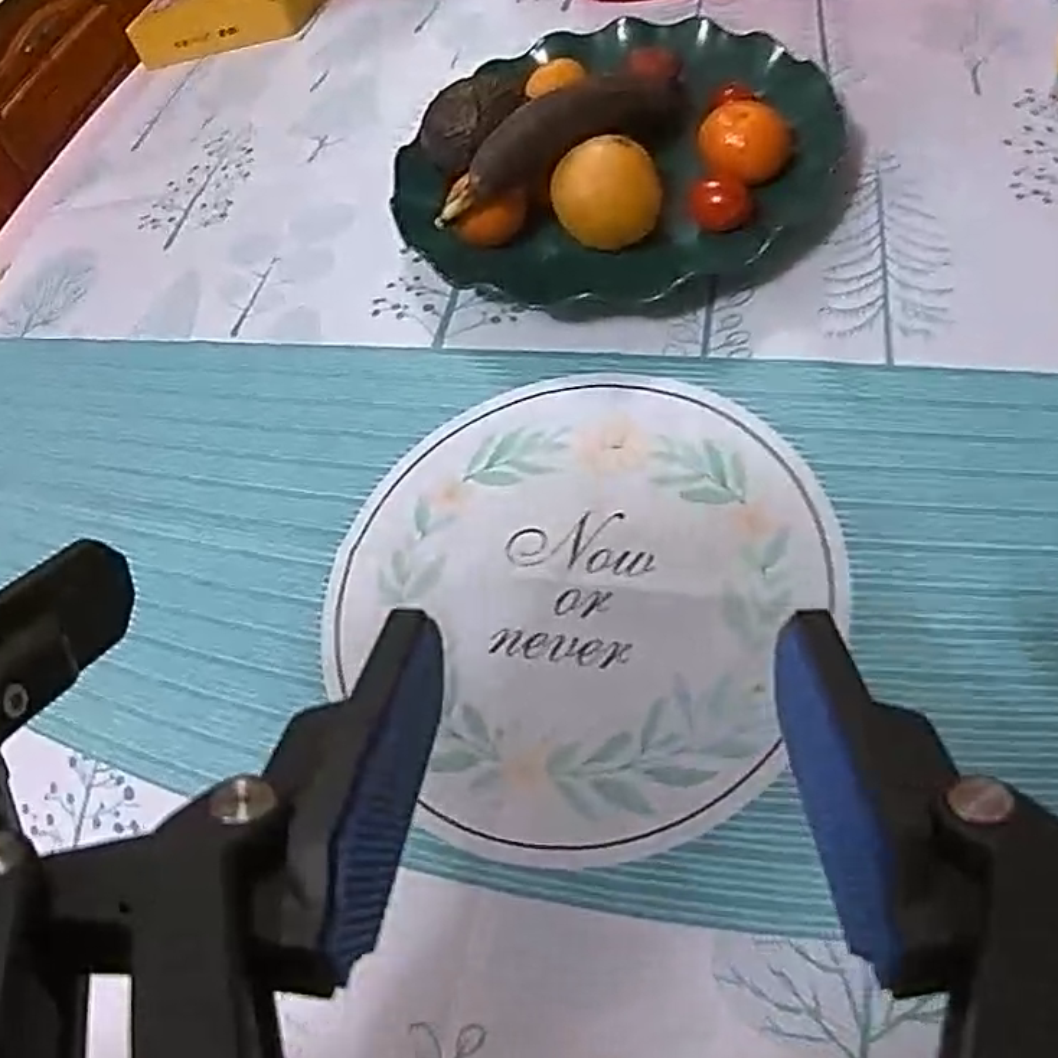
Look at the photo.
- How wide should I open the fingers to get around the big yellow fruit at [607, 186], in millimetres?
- It's about 53 millimetres across.
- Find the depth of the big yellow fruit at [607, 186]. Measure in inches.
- It's roughly 15.6 inches from the lens.
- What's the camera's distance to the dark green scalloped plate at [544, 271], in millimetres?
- The depth is 421 millimetres.
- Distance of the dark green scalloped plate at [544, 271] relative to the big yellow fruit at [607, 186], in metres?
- 0.053 metres
